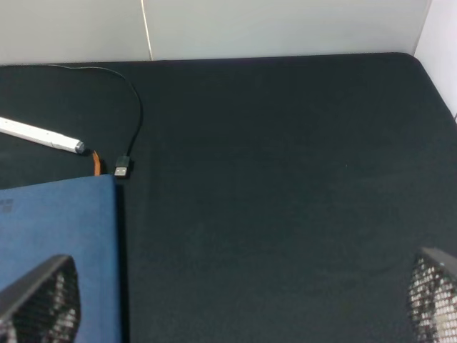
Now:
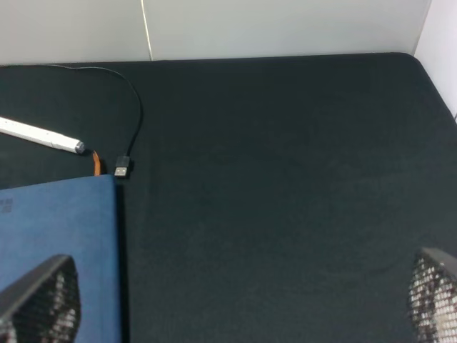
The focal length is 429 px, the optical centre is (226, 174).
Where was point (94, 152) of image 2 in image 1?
[94, 152]
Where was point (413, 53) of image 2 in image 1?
[413, 53]
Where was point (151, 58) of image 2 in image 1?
[150, 58]
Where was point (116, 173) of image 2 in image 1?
[116, 173]
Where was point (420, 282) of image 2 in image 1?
on the gripper
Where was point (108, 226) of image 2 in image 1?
[108, 227]
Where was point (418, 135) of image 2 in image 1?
[418, 135]
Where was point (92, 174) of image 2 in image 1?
[92, 174]
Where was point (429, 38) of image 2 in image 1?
[429, 39]
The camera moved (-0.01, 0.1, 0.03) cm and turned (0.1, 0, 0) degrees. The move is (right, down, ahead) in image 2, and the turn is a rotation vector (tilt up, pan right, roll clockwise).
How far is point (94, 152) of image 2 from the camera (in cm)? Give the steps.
Same point in image 1: (94, 152)
Lens distortion: small
Without the rotation = (94, 152) rotated by (-0.1, 0, 0) degrees = (94, 153)
Shift in y = 153 - 152 = 1 px, too small to triangulate
Depth by eye: about 48.1 cm
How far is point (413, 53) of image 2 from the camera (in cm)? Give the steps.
Same point in image 1: (413, 53)
Lens distortion: small
Without the rotation = (413, 53) rotated by (-0.1, 0, 0) degrees = (413, 54)
Shift in y = 54 - 53 = 1 px, too small to triangulate
Depth by eye: about 64.2 cm
